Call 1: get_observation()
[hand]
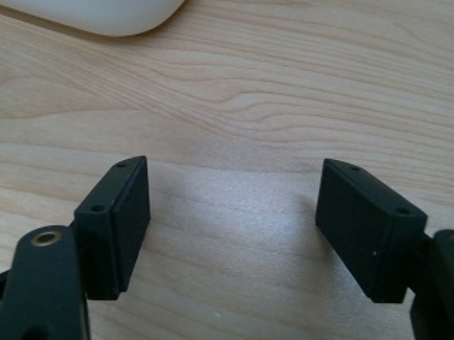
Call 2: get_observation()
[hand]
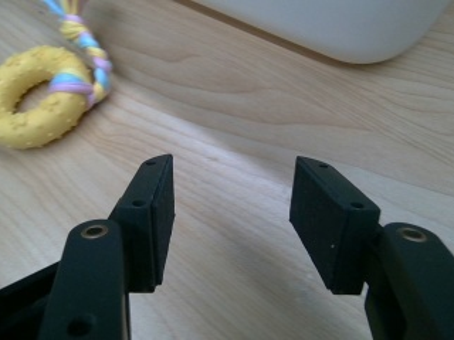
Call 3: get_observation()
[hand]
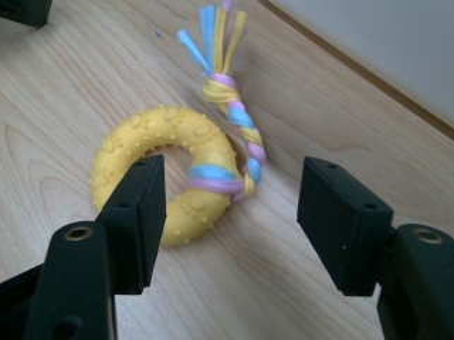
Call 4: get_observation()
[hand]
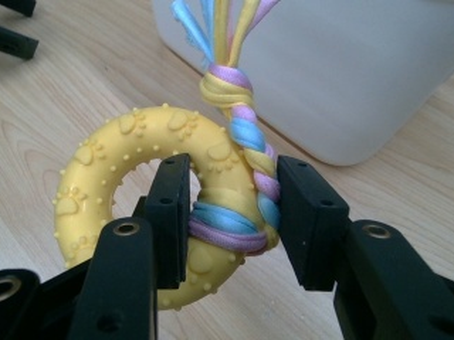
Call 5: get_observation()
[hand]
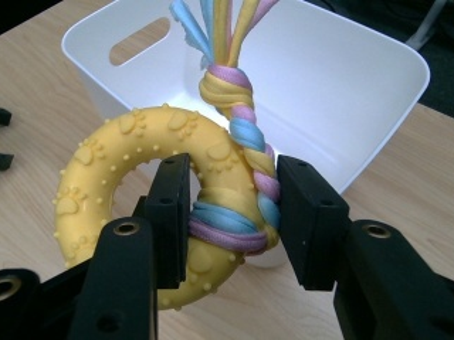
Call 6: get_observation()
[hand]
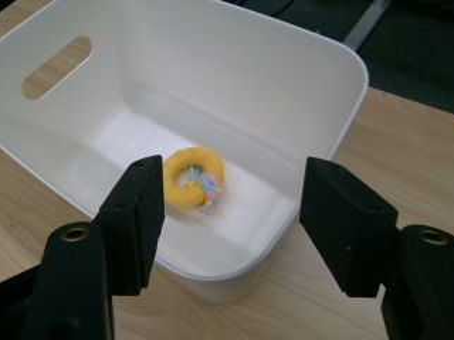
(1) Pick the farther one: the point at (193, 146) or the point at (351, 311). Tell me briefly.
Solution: The point at (193, 146), by depth.
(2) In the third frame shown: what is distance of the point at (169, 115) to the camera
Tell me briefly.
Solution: Around 14.5 centimetres.
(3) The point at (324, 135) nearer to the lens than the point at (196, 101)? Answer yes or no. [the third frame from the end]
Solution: yes
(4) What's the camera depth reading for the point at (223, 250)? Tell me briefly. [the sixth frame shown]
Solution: Estimated at 28.9 centimetres.
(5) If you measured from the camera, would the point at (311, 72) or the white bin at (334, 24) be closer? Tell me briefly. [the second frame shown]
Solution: The white bin at (334, 24) is closer.
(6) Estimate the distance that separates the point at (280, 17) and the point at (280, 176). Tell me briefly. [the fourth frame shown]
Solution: That's roughly 13.1 centimetres.
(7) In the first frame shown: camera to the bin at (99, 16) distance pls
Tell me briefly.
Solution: About 12.9 centimetres from the camera.
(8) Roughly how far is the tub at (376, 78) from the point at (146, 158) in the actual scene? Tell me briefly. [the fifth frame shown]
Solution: My estimate is 24.3 centimetres.
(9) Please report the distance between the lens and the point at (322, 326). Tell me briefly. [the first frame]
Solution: 9.4 centimetres or so.
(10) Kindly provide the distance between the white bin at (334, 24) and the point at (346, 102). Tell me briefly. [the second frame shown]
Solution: I get 4.0 centimetres.
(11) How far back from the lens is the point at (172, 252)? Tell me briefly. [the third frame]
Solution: Around 14.2 centimetres.
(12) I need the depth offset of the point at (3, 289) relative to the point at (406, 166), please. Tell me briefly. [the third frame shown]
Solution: I'd say -9.3 centimetres.
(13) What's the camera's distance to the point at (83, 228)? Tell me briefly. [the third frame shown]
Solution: Maybe 6.7 centimetres.
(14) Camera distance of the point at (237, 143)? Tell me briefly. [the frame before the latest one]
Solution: It's roughly 9.0 centimetres from the lens.
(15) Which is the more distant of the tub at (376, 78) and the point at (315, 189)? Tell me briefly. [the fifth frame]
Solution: Looks like the tub at (376, 78).
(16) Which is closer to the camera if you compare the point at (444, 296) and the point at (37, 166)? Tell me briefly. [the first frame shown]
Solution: The point at (444, 296), by the look of it.
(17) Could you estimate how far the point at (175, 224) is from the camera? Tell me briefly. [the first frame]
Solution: The point at (175, 224) sits about 10.6 centimetres away.
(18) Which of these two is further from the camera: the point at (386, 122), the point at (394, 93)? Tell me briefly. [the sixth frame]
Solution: The point at (394, 93), it's more distant.
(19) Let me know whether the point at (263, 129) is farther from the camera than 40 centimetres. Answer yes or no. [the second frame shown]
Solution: no
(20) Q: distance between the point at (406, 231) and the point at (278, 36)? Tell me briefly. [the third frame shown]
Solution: 15.0 centimetres
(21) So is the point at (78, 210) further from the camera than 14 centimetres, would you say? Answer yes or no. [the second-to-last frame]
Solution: no
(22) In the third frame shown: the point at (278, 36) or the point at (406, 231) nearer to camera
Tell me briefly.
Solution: The point at (406, 231) is closer to the camera.
